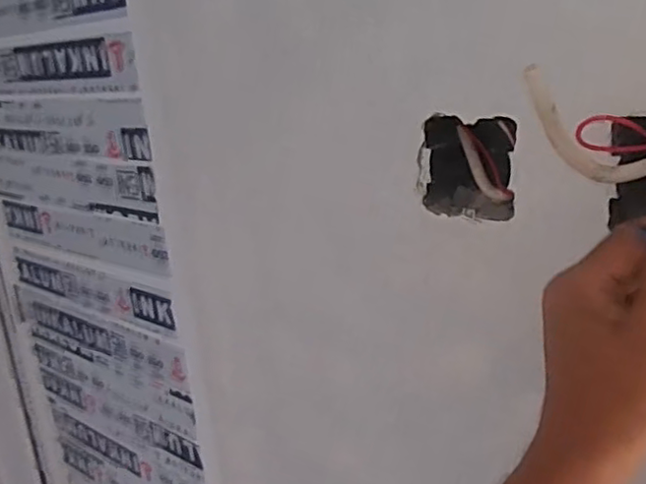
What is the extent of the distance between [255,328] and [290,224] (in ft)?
0.398

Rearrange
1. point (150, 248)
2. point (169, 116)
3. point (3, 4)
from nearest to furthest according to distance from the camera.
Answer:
point (169, 116)
point (150, 248)
point (3, 4)

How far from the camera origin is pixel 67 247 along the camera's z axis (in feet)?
3.028

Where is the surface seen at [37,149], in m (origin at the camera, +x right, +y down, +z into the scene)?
(-0.400, -0.130, 0.920)

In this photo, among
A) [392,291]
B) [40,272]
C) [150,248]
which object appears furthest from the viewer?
[40,272]

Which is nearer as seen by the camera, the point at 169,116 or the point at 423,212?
the point at 423,212

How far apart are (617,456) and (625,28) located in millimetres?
210

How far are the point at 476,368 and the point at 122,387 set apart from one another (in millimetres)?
648

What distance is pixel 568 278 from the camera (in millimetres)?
302

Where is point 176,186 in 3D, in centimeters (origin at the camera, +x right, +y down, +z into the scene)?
(-14.1, -5.4, 62.7)

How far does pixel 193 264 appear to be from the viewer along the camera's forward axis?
0.638m

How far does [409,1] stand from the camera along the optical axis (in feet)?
1.298

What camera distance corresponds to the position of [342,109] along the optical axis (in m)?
0.459

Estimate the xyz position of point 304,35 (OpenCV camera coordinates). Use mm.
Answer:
(-13, -148, 462)

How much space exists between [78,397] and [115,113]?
51.8 centimetres

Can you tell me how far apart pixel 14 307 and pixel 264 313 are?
71.6 cm

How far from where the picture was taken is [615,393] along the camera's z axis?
0.275 metres

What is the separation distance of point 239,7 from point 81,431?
850 millimetres

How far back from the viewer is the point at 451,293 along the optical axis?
0.428m

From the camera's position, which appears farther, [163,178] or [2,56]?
[2,56]

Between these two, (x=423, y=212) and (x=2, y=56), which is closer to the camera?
(x=423, y=212)

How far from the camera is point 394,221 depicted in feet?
1.468

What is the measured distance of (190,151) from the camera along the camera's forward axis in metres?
0.594
